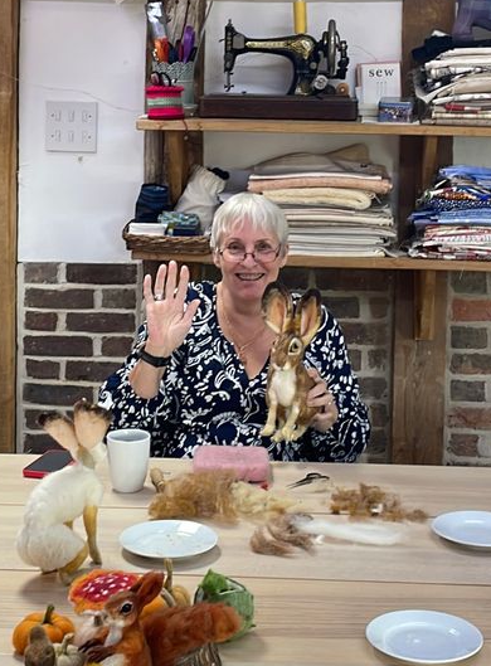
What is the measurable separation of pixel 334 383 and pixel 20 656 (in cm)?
129

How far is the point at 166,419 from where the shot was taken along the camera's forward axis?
2.43 meters

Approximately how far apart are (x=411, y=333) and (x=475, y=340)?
0.68ft

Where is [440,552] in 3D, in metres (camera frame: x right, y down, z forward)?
(0.30, 0.34, 1.64)

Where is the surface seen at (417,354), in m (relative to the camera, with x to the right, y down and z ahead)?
(0.52, 0.06, 3.17)

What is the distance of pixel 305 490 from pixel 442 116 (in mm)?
1332

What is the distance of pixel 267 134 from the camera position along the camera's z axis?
3.17 m

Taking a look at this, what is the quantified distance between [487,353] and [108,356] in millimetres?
1163

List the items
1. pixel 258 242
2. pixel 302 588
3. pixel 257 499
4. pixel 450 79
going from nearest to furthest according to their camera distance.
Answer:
pixel 302 588 → pixel 257 499 → pixel 258 242 → pixel 450 79

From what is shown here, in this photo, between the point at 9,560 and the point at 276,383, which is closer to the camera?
the point at 9,560

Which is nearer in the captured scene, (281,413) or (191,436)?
(281,413)

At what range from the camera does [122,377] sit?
2.38 m

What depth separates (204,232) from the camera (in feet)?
9.81

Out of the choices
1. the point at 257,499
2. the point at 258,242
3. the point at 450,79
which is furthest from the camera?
the point at 450,79

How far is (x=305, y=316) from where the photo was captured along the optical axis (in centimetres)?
197

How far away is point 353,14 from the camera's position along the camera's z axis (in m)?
3.11

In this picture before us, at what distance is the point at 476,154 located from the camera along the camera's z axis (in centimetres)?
315

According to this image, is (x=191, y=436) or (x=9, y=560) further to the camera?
(x=191, y=436)

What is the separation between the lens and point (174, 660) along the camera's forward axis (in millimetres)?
1209

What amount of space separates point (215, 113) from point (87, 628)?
6.40ft

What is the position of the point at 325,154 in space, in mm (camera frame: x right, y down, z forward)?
(239, -534, 3145)

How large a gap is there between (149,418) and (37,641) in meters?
1.26

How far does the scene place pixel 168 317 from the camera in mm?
2281
